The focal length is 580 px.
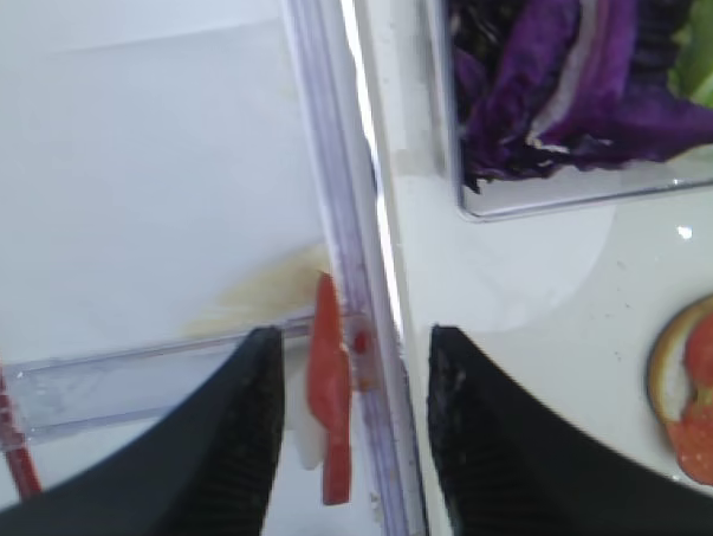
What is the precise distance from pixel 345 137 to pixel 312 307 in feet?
0.26

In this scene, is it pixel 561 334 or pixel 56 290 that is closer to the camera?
pixel 56 290

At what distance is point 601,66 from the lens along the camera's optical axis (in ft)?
0.67

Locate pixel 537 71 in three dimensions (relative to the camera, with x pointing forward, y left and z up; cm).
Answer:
(20.6, -6.5, 7.0)

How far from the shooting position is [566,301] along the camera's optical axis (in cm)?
27.2

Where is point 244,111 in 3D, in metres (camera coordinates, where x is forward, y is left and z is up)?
(0.235, 0.046, 0.064)

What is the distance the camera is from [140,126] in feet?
0.77

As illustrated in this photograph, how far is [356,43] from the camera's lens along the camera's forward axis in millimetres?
229

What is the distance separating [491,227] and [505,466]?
7.73 inches

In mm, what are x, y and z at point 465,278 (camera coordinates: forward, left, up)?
(265, -50, -5)

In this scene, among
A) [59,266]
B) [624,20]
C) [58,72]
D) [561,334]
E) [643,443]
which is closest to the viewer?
[624,20]

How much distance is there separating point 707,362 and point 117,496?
27.5 centimetres

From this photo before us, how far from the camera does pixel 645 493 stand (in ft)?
0.21

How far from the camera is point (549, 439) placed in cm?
7.7

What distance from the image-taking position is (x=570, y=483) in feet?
0.21

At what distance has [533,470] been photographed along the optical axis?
68mm

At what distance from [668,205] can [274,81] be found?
181 millimetres

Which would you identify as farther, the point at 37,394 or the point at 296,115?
the point at 37,394

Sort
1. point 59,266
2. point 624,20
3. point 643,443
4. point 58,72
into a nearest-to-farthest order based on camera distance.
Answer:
point 624,20 < point 58,72 < point 59,266 < point 643,443

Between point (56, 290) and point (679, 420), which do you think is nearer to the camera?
point (56, 290)

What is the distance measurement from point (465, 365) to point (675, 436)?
23.9 cm

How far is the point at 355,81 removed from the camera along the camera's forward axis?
0.767 feet

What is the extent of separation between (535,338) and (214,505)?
23.4 centimetres
